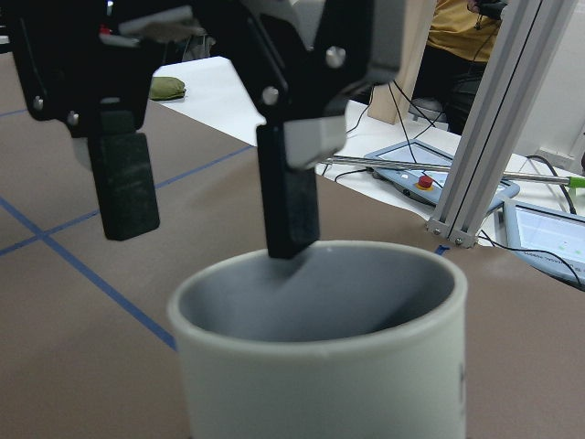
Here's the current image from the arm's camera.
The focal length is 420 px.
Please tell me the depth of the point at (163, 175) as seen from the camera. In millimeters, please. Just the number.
682

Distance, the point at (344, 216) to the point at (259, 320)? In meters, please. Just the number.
0.492

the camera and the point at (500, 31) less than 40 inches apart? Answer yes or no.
Yes.

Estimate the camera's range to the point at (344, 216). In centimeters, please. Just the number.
63.7

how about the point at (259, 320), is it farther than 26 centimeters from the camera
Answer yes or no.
No.

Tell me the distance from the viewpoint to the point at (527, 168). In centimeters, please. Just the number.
110.9

